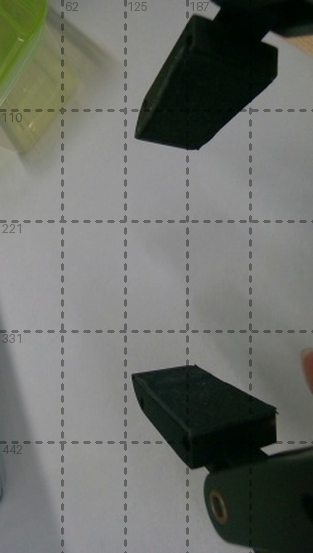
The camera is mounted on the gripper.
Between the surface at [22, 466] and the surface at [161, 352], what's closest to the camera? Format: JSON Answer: {"result": "surface at [161, 352]"}
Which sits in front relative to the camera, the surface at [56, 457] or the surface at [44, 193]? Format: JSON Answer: {"result": "surface at [56, 457]"}
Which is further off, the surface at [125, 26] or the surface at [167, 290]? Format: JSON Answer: {"result": "surface at [125, 26]"}
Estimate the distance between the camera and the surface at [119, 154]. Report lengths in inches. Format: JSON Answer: {"result_in": 7.7}
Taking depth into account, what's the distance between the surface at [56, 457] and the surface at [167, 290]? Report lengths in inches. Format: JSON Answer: {"result_in": 4.8}
